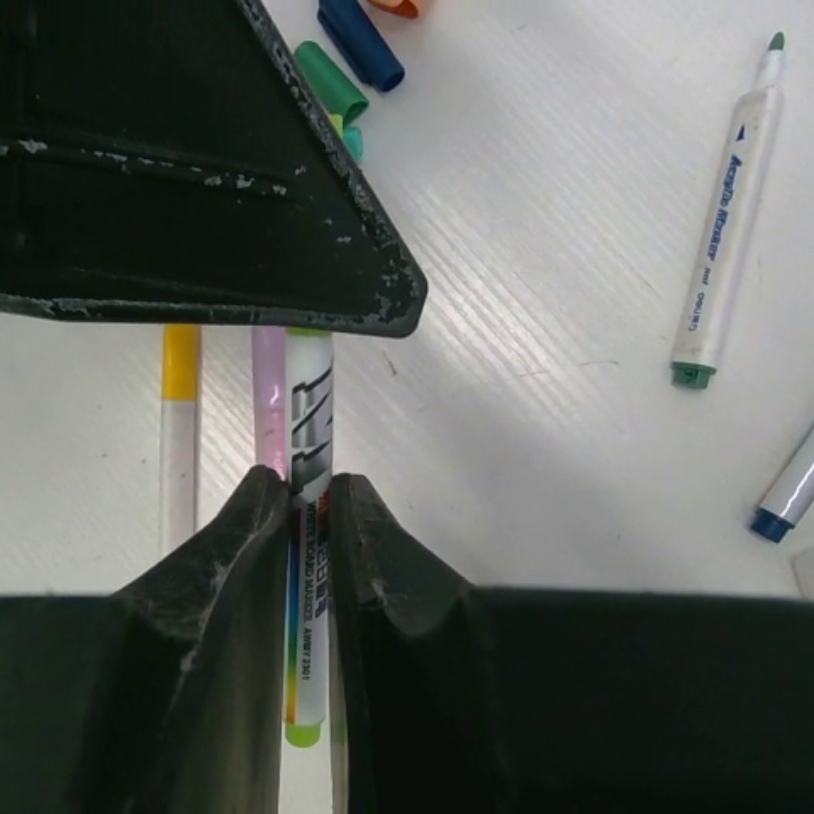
Reading across the image the way English is read, which one comes earlier, the yellow-ended pen at (180, 338) or the dark blue cap at (372, 51)?
Answer: The yellow-ended pen.
If the white pen at (735, 204) were in the middle of the frame, which direction, left or right, would the camera turn to put the yellow-ended pen at (180, 338) there instead?
Answer: Left.
A tight bounding box around the dark blue cap at (372, 51) must grow to also include the white pen at (735, 204). Which side edge has to be pushed outward, the left or right one?
Answer: Right.
